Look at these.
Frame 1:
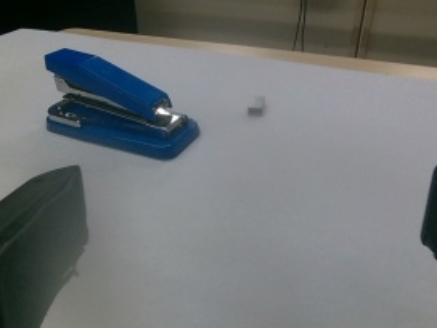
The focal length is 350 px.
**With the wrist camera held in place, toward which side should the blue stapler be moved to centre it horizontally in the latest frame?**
Right

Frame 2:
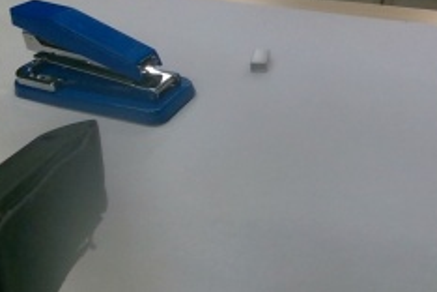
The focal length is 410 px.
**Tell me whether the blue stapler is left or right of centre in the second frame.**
Left

